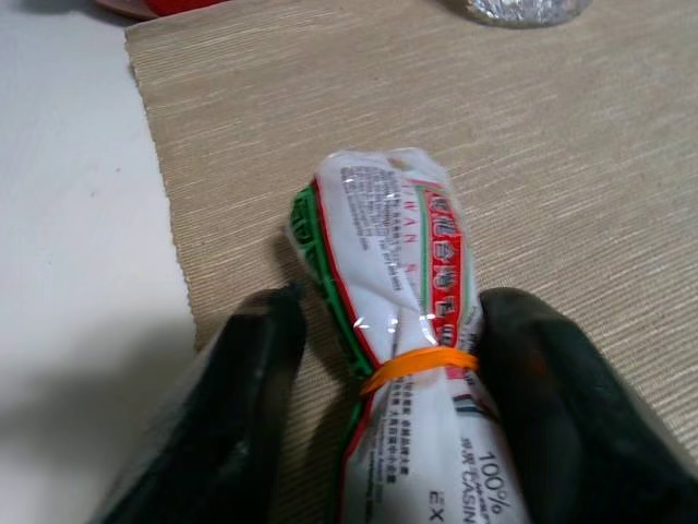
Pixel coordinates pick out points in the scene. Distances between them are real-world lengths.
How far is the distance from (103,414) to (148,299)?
3.3cm

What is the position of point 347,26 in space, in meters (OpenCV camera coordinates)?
(-0.003, -0.112, 0.212)

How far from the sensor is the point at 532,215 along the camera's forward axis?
0.131m

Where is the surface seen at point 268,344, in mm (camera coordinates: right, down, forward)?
(-15, 15, 79)

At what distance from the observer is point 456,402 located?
74 mm

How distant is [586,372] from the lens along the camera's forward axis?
0.223 feet

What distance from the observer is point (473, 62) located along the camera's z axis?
186 mm

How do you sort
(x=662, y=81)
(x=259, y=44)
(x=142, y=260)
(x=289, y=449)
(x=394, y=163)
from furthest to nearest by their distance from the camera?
(x=259, y=44), (x=662, y=81), (x=142, y=260), (x=394, y=163), (x=289, y=449)

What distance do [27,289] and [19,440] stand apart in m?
0.049

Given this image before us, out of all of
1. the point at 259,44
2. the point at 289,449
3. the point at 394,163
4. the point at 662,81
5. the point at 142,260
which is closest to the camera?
the point at 289,449

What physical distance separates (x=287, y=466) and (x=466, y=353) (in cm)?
4.3

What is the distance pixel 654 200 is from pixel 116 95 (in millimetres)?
216

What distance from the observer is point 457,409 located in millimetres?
73

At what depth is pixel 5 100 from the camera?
0.207 metres

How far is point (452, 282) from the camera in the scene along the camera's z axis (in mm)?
93

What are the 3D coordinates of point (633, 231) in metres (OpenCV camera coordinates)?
(0.079, -0.008, 0.125)

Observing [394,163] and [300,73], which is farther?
[300,73]

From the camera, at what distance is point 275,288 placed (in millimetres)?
114

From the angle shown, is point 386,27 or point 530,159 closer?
point 530,159

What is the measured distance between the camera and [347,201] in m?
0.103

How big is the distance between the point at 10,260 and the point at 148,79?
10.0cm

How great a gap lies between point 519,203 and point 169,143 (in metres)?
0.129

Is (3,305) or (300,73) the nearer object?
(3,305)
